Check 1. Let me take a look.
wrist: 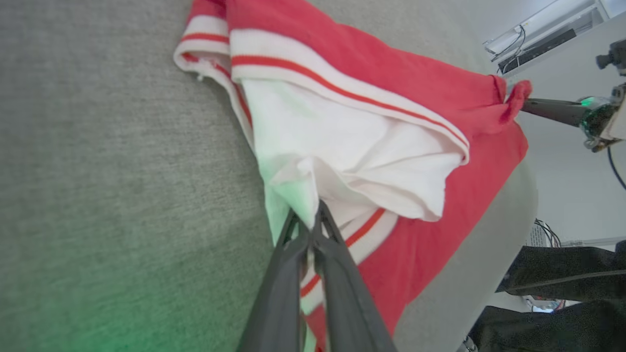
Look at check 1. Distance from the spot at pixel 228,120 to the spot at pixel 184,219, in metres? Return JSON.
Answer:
{"estimate_m": 0.048}
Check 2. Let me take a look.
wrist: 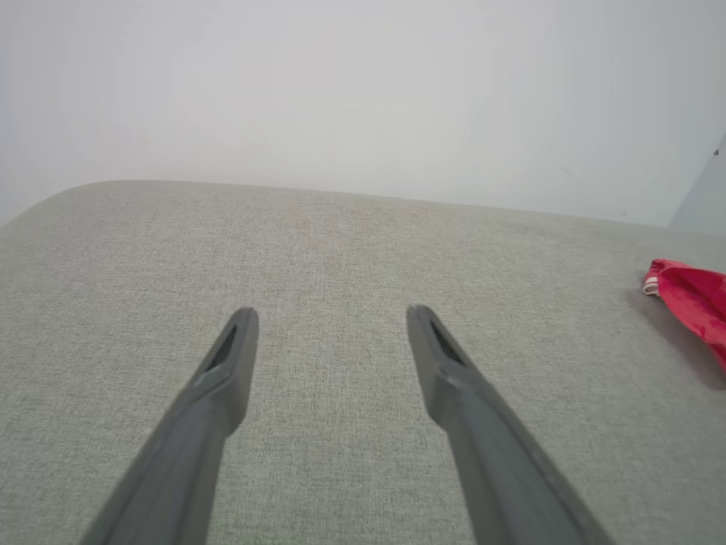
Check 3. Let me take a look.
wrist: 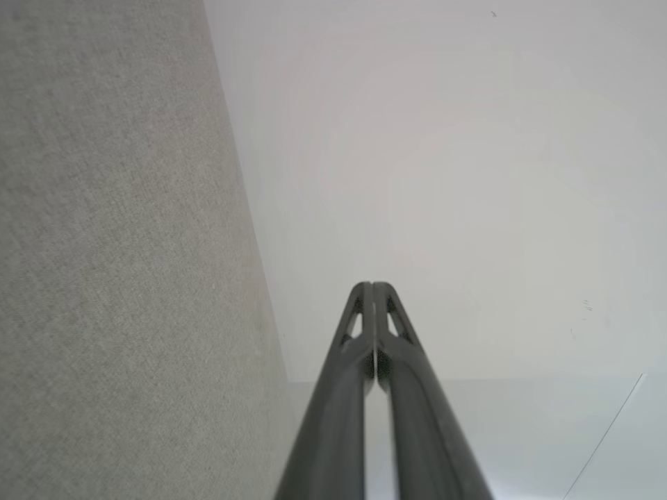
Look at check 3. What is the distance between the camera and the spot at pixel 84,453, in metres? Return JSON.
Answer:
{"estimate_m": 0.186}
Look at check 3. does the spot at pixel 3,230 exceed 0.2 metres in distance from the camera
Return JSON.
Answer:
{"estimate": false}
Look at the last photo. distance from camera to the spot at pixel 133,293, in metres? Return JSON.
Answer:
{"estimate_m": 0.218}
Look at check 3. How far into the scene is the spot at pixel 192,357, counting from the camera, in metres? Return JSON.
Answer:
{"estimate_m": 0.277}
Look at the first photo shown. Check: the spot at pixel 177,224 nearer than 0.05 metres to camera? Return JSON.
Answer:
{"estimate": false}
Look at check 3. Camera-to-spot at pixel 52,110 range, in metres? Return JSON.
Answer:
{"estimate_m": 0.167}
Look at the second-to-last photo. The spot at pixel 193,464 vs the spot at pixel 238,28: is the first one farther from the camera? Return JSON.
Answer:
{"estimate": false}
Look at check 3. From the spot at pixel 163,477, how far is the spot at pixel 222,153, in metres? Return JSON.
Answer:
{"estimate_m": 0.266}
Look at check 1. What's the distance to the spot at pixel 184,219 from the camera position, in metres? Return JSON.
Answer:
{"estimate_m": 0.096}
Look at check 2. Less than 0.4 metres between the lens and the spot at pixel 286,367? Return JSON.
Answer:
{"estimate": true}
